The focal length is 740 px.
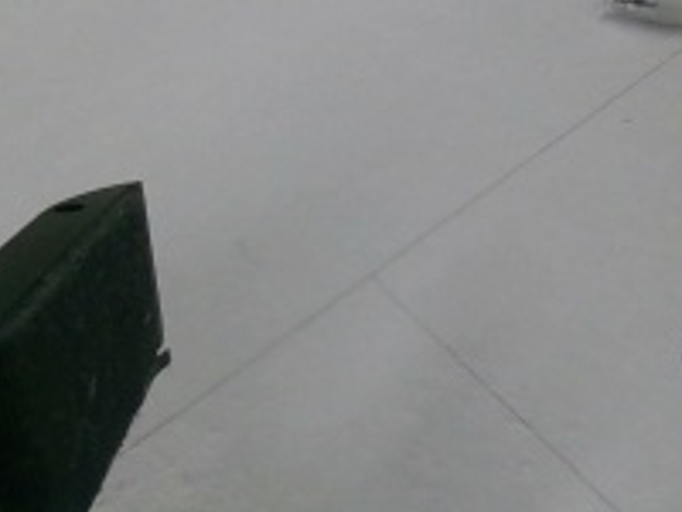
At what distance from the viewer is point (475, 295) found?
0.182 metres

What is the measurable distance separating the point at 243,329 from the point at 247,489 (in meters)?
0.039

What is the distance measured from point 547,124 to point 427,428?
10.2cm

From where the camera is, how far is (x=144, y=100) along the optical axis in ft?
0.734

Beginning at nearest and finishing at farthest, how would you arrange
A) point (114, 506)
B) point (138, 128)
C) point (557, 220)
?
point (114, 506), point (557, 220), point (138, 128)

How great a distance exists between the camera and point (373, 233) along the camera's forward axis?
193 millimetres

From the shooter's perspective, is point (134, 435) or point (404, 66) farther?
point (404, 66)

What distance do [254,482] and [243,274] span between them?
54mm

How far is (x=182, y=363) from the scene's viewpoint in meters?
0.173

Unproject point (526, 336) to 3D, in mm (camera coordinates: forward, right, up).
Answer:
(175, 45, -19)

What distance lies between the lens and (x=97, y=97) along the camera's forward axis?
0.737 feet

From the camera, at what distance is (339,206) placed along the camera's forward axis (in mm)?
199

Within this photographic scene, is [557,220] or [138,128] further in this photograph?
[138,128]

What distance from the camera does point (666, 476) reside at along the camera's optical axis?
154 millimetres

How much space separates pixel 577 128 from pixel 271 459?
129mm

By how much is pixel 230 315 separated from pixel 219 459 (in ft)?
0.119

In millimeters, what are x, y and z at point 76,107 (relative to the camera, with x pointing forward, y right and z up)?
(222, -77, 43)

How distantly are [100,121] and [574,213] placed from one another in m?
0.137

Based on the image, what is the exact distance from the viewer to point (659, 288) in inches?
7.16

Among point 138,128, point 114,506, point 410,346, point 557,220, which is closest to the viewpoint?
point 114,506

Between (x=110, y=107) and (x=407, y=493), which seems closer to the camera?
(x=407, y=493)

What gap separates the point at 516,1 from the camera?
0.247 meters

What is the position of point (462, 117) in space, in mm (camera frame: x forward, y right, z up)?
(217, 36, 40)
